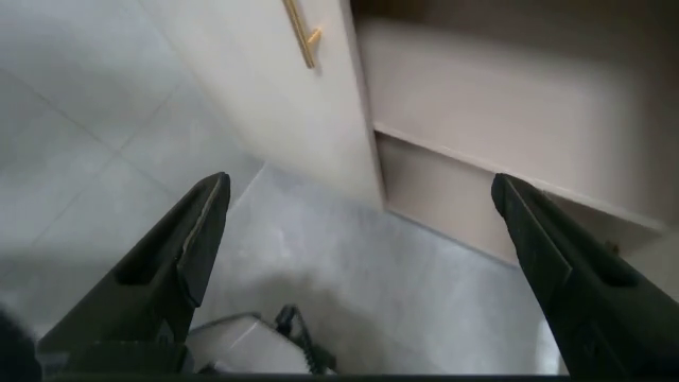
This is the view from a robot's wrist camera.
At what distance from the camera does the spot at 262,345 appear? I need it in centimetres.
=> I'd say 70.0 cm.
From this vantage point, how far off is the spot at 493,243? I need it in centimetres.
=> 71.9 cm from the camera.
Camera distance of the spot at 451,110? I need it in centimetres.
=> The depth is 52.3 cm.
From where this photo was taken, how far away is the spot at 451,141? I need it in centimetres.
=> Its depth is about 51.0 cm.
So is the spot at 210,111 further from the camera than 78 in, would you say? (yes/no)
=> No.
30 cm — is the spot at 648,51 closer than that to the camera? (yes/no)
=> No.
